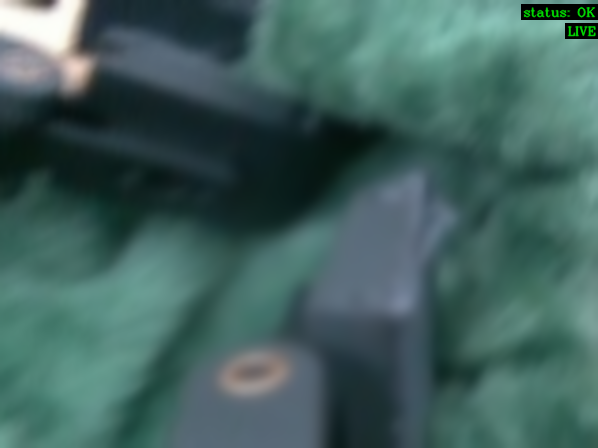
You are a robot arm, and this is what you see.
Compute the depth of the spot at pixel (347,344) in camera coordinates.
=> About 72 mm
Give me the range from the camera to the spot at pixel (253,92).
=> About 121 mm
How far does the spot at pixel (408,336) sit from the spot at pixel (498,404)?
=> About 25 mm
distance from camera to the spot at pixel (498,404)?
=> About 90 mm
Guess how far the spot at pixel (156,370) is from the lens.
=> About 129 mm
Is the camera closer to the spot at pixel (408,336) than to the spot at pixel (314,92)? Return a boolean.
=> True
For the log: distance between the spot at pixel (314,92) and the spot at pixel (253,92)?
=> About 9 mm
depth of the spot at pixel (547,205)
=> About 92 mm
